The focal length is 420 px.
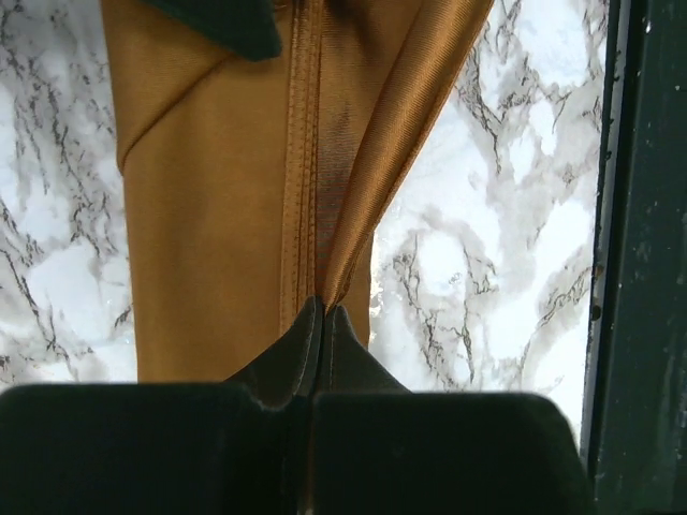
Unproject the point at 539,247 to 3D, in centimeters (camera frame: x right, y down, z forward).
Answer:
(10.3, -0.8, 22.4)

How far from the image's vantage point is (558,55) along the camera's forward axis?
0.203 m

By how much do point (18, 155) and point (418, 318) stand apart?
185mm

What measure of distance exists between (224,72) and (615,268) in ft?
0.759

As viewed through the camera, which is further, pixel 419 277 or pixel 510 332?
pixel 510 332

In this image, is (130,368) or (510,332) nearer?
(130,368)

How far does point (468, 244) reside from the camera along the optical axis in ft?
0.700

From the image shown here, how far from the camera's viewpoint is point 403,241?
0.671 ft

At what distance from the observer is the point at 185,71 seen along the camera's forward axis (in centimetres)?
15.5

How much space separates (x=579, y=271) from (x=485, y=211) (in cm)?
7.1

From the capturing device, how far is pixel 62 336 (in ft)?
0.577

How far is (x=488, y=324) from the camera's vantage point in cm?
22.7

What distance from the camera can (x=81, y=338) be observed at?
178 mm

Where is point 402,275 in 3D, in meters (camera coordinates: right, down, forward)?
(0.027, 0.006, 0.208)

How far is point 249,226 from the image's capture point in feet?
0.576

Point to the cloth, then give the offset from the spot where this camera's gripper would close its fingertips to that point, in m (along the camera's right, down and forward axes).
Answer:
(204, 214), offset (-0.051, -0.038, 0.021)

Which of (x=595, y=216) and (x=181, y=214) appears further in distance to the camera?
(x=595, y=216)

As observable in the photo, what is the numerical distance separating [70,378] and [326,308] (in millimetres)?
126
